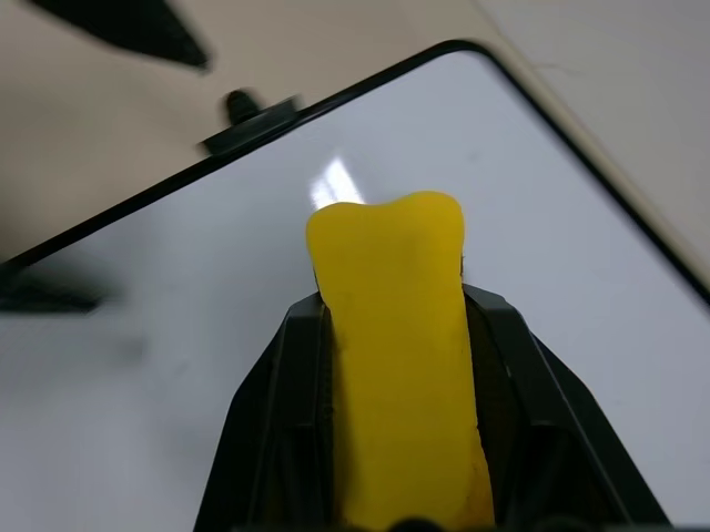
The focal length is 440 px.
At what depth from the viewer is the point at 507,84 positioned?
0.14 m

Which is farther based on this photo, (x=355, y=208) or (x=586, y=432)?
(x=355, y=208)

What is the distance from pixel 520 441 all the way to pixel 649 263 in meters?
0.08

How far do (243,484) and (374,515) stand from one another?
0.03 m

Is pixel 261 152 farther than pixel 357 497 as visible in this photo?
Yes

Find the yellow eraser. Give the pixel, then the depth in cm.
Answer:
(388,267), 9.4 cm

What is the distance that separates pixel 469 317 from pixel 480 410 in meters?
0.02

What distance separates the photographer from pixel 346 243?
0.10m

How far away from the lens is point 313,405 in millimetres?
65

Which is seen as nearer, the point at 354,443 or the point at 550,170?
the point at 354,443

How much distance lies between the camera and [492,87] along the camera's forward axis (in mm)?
141

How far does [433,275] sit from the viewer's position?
0.09 meters

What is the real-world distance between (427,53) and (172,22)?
82mm

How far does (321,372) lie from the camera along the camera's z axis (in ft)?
0.24

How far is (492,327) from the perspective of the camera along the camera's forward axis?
3.13 inches

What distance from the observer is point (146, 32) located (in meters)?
0.10

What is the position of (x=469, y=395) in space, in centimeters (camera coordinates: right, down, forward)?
(2.3, 2.4, 8.2)

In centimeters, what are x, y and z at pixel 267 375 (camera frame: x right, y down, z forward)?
(-1.4, 1.9, 7.5)
